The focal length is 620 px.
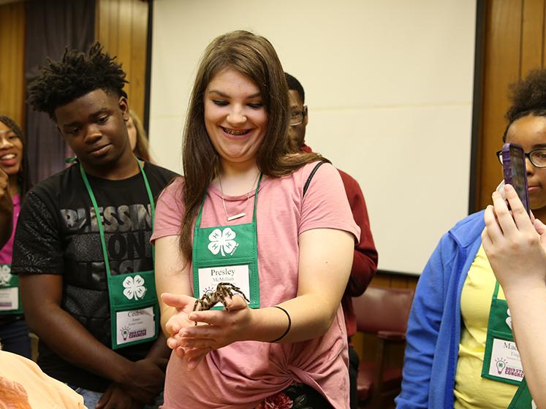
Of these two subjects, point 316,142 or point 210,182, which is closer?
point 210,182

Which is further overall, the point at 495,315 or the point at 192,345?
the point at 495,315

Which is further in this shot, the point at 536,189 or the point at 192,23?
the point at 192,23

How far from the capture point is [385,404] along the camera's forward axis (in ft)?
13.4

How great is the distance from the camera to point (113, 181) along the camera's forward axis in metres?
2.22

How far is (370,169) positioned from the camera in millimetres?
4603

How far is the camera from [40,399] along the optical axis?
1515mm

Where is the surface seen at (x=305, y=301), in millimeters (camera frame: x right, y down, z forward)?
(80, 242, 1555)

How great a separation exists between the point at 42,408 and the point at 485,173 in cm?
347

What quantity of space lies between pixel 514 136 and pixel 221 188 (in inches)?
40.0

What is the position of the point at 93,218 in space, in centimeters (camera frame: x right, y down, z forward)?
(-61, 5, 210)

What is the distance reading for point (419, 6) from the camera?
14.3 feet

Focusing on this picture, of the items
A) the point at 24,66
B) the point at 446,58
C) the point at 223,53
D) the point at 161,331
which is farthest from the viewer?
the point at 24,66

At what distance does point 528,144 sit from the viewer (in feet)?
6.73

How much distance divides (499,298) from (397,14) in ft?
9.84

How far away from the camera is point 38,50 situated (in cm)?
653

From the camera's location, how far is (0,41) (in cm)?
694

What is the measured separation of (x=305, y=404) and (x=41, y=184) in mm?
1200

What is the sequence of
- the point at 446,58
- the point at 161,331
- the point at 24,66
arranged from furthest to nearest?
the point at 24,66 > the point at 446,58 > the point at 161,331

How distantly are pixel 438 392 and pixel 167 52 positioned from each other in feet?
14.8

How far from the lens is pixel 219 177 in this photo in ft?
6.01

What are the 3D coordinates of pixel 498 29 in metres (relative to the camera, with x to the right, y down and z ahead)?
(1.48, -1.15, 4.17)

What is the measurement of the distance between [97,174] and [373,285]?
278 centimetres
